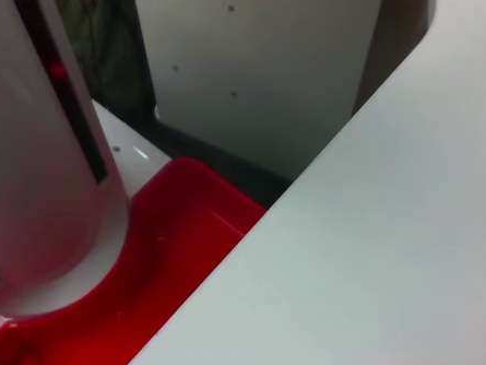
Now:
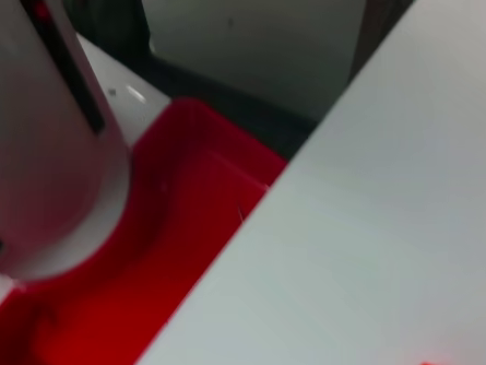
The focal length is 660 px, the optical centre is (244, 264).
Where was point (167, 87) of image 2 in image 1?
[170, 150]
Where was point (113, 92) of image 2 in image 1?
[118, 149]
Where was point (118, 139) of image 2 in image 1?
[119, 190]
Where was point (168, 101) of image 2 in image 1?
[169, 160]
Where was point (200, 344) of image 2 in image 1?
[192, 352]
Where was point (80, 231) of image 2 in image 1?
[75, 272]
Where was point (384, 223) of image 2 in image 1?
[367, 255]
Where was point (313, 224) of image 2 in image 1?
[303, 252]
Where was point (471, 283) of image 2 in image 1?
[442, 313]
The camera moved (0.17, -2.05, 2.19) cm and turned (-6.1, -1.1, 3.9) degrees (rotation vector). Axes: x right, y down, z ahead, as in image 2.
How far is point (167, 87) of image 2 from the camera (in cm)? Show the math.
Same point in image 1: (170, 150)
Lens distortion: small
With the camera's turn undone = (170, 150) rotated by (6.1, 1.1, -3.9) degrees = (171, 81)
Parallax in y = 81 − 87 = -6 px, too small to triangulate
Depth by eye ≈ 109.4 cm
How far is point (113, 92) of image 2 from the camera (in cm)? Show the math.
Same point in image 1: (118, 149)
Lens distortion: small
With the camera's turn undone = (118, 149) rotated by (6.1, 1.1, -3.9) degrees = (118, 84)
Parallax in y = 84 − 92 = -8 px, too small to triangulate
Depth by eye ≈ 84.4 cm
